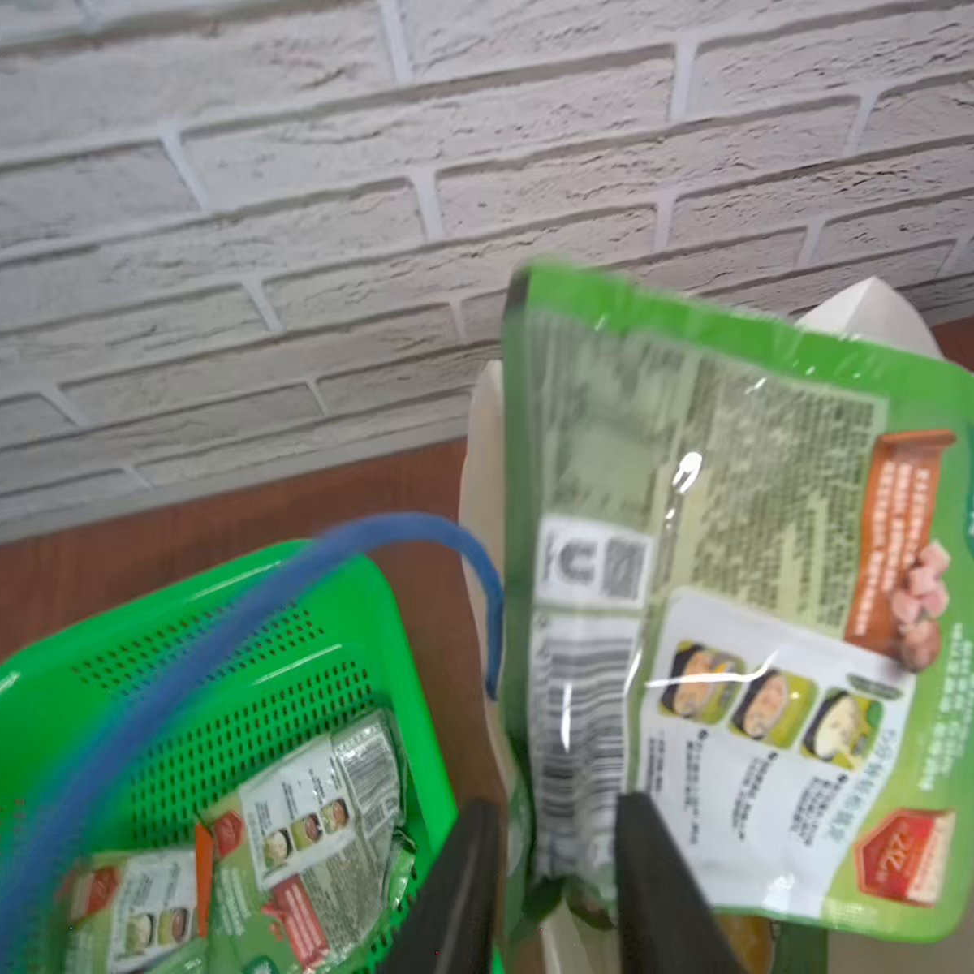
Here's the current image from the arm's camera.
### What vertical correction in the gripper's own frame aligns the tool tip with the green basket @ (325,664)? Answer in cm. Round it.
down by 20 cm

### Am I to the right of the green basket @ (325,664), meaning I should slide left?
yes

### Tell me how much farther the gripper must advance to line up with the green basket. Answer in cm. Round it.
26 cm

